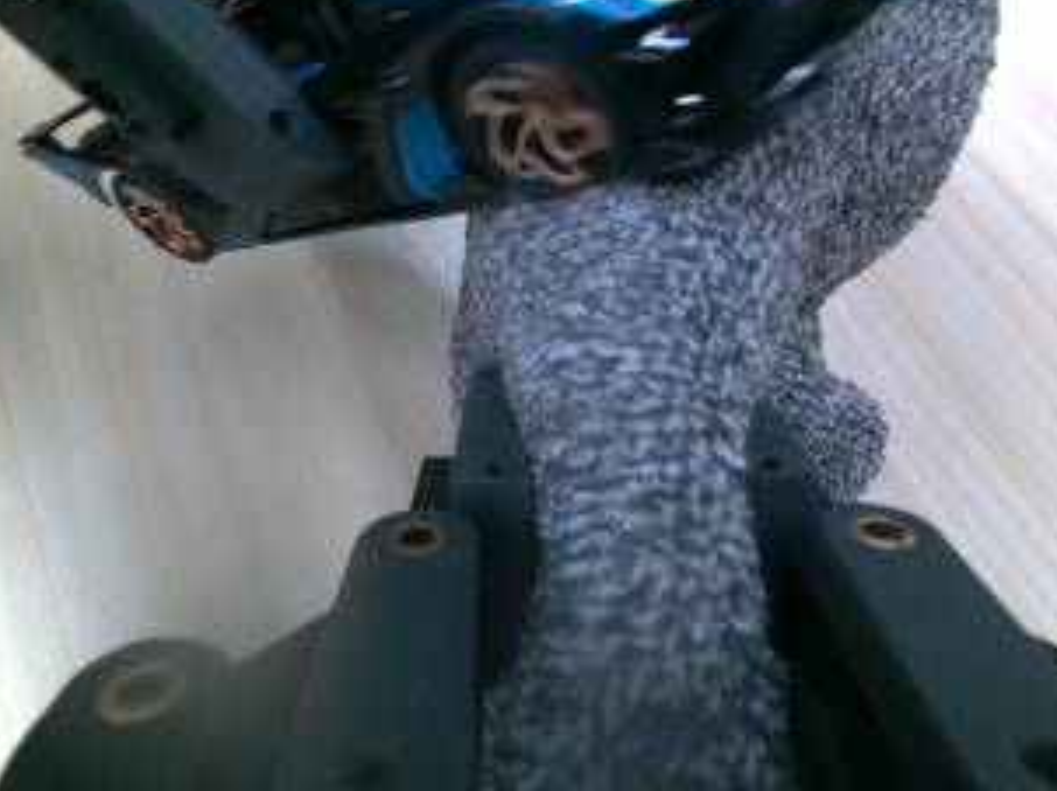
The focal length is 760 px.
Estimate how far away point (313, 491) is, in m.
0.18
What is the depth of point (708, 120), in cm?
7.9
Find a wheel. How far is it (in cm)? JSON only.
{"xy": [526, 103], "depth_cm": 9.0}
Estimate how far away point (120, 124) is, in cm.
9.7
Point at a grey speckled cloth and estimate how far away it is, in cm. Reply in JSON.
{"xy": [645, 292], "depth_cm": 8.0}
